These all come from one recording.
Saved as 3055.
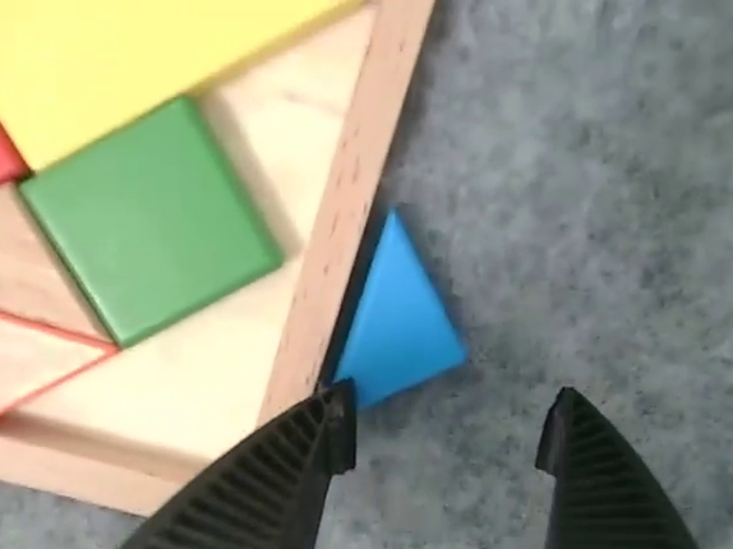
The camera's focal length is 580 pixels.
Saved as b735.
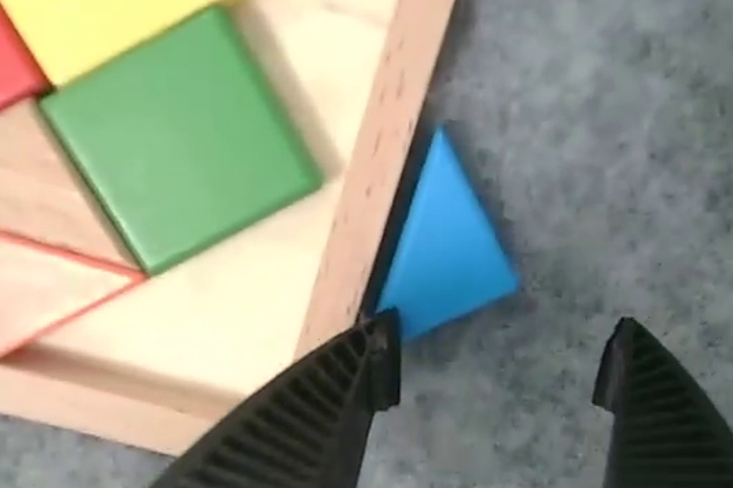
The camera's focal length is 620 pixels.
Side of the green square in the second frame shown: left.
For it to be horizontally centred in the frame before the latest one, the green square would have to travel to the right.
